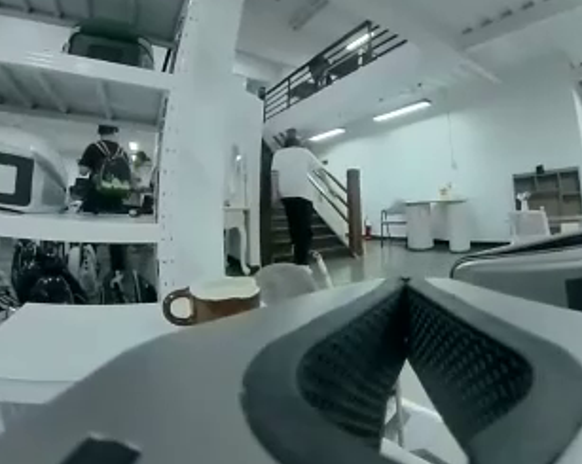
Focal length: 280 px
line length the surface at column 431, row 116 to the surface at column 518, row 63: 1.6 m
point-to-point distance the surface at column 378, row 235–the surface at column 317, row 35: 3.7 m
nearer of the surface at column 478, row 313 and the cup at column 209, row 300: The surface at column 478, row 313
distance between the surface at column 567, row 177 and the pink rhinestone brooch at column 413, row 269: Not visible
